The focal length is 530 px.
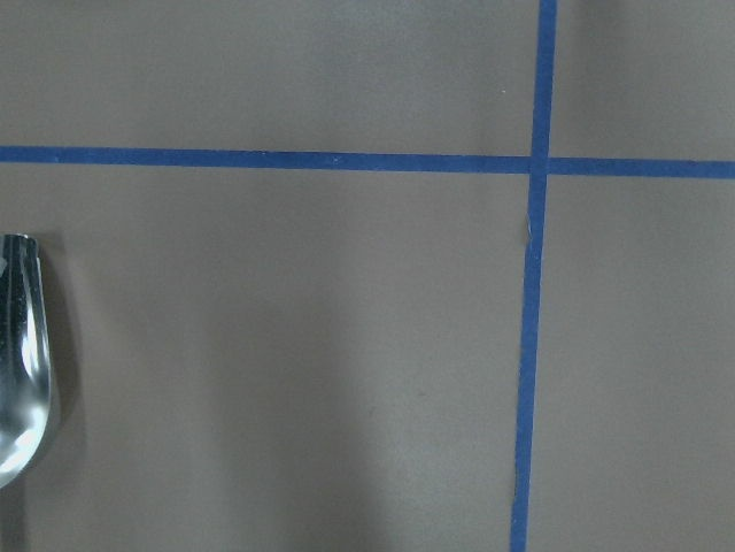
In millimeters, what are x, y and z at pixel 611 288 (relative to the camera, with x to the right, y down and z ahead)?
(144, 8, 315)

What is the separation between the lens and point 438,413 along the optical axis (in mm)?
325

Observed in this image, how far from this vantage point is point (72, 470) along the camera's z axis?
33.9 cm

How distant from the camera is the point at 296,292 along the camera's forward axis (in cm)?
32.3

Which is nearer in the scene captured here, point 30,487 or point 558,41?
point 558,41

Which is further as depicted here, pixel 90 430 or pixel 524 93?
pixel 90 430

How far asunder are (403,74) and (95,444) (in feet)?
0.977

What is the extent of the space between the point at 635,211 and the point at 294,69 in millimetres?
217

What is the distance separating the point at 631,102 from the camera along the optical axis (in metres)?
0.306

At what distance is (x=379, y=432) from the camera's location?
0.328m

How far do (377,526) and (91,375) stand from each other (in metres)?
0.203

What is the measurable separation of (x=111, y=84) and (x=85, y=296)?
129 mm

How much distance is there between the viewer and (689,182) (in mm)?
308

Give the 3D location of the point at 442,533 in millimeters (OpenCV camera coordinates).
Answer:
(46, 161, 331)

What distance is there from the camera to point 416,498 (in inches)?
13.00

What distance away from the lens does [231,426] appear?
332 mm

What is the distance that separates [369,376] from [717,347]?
0.208 metres

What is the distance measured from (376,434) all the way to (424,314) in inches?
3.16

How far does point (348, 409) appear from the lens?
328 millimetres

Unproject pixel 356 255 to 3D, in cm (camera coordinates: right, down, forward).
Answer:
(-0.7, -1.1, 32.0)
